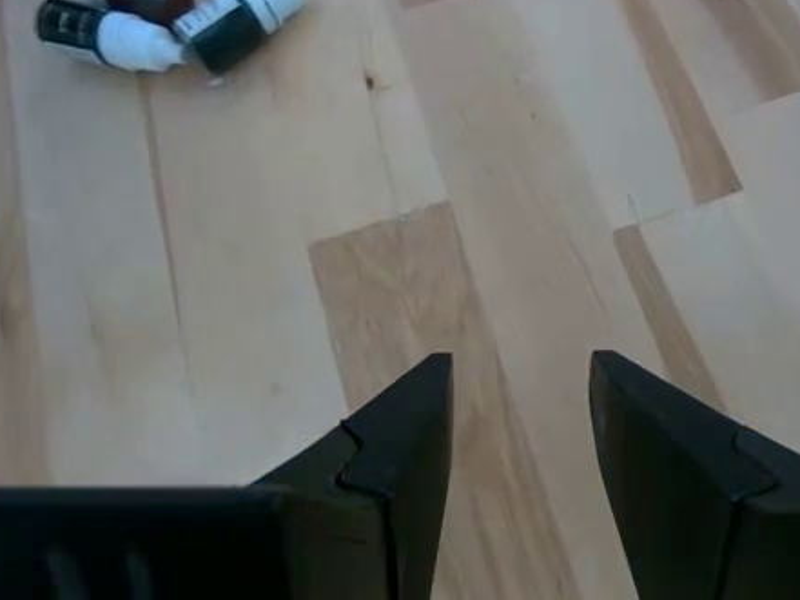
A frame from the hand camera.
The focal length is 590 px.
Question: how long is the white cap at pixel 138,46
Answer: 26 millimeters

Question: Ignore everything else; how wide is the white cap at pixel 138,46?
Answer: 16 millimeters

